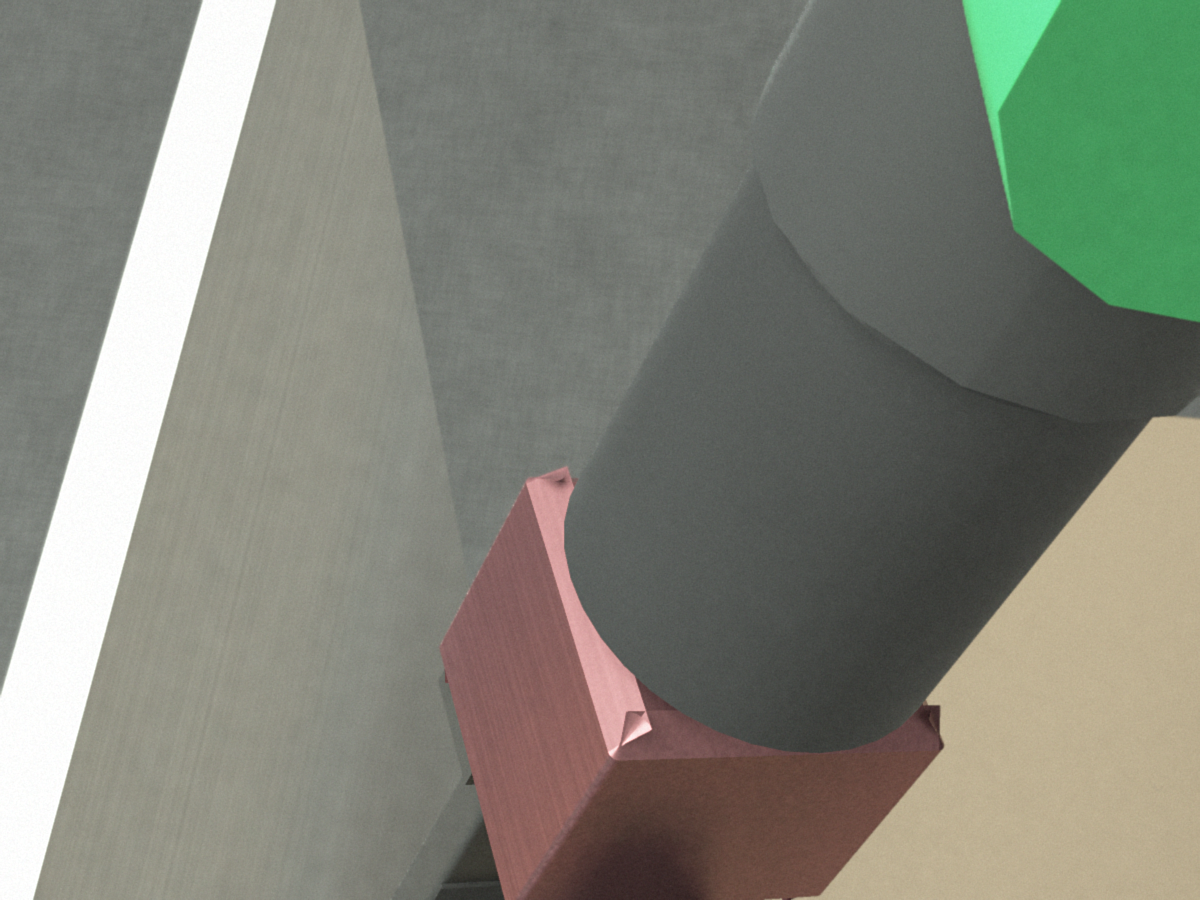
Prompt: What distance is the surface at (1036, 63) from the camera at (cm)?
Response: 18.4

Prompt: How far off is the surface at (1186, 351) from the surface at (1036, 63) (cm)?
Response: 6.3

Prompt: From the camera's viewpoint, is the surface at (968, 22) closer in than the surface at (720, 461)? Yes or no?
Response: Yes.

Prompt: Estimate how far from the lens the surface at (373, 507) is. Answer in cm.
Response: 82.9

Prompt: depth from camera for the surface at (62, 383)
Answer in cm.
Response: 177.0

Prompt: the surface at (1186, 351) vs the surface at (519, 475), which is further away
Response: surface at (519, 475)

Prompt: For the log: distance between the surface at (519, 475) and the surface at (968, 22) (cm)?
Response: 150.8

